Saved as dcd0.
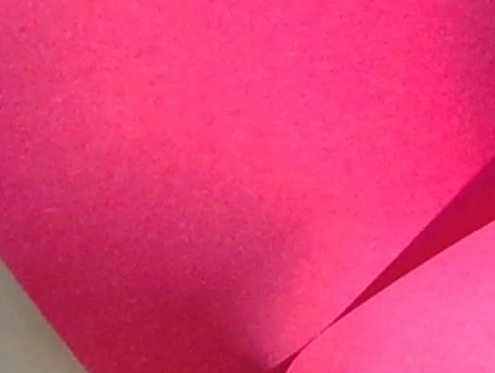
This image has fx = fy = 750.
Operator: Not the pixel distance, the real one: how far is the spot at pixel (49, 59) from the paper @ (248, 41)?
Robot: 2.2 cm
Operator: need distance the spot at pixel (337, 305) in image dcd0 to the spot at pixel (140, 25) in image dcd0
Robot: 4.2 cm
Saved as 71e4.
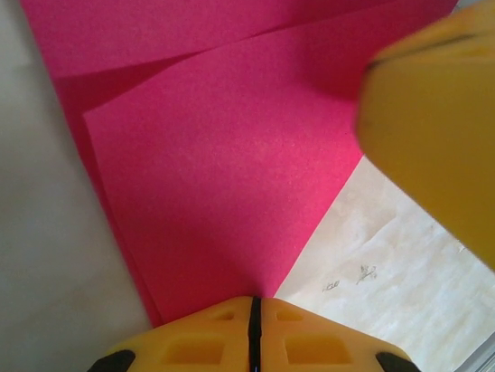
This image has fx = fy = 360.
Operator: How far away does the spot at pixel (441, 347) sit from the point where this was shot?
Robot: 17.9 cm
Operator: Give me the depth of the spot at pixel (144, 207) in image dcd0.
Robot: 8.5 cm
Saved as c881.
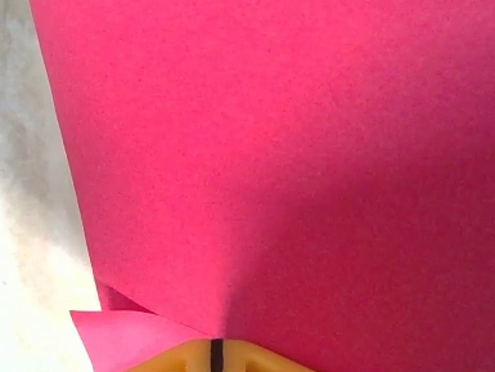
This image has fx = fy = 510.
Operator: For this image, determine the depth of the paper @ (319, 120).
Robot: 7.0 cm
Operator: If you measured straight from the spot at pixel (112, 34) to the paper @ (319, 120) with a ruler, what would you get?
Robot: 5.1 cm
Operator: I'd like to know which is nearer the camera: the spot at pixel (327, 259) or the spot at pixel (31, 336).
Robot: The spot at pixel (327, 259)
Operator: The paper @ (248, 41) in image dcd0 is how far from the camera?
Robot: 8.5 cm
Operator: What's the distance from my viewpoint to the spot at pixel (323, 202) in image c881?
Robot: 7.3 cm
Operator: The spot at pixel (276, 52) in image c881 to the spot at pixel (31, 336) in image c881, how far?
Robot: 15.5 cm
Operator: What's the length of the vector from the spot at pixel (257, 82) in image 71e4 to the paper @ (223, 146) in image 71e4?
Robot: 1.4 cm
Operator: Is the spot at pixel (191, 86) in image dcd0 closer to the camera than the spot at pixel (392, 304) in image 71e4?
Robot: Yes
